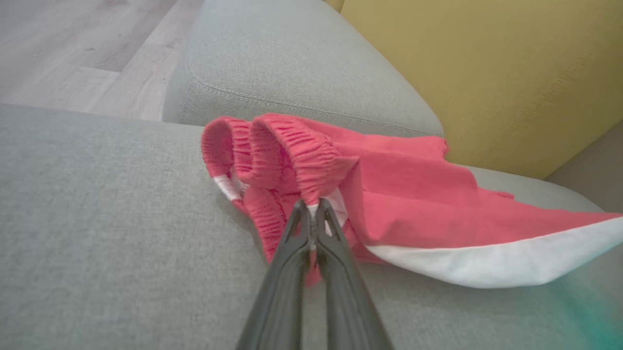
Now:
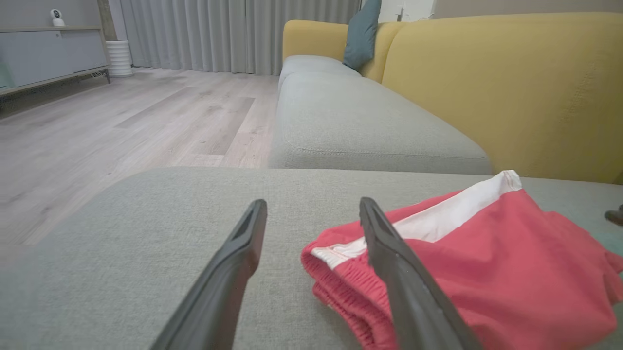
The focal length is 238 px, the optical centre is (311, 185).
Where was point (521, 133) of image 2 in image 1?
[485, 113]
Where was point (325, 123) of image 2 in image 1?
[256, 51]
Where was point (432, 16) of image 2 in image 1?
out of view
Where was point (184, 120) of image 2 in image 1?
[66, 12]
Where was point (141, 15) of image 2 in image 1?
out of view
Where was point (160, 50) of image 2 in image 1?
out of view
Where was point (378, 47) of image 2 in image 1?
out of view
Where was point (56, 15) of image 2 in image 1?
out of view
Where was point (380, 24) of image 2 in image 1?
out of view
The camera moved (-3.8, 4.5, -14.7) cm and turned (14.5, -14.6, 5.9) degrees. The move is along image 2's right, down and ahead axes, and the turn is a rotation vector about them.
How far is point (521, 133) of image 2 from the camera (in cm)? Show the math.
Match in image 1: (485, 113)
Lens distortion: too large to triangulate
Estimated depth ≈ 56.2 cm
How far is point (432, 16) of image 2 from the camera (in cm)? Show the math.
Match in image 1: out of view, so can't triangulate
Estimated depth ≈ 147.8 cm
